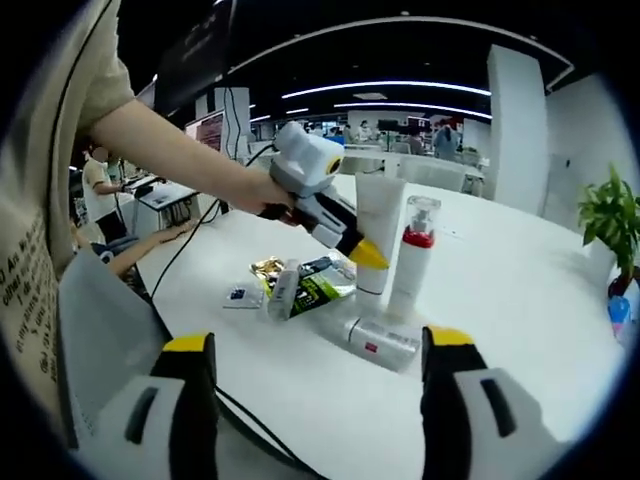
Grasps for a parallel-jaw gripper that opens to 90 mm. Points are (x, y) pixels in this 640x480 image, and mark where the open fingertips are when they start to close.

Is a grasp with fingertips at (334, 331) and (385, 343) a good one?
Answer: No

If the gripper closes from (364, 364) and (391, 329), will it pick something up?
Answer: Yes

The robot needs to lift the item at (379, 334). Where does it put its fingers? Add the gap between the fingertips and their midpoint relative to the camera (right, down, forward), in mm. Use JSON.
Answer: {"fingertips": [[363, 366], [390, 327]], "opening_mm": 69, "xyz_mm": [73, 129, 225]}

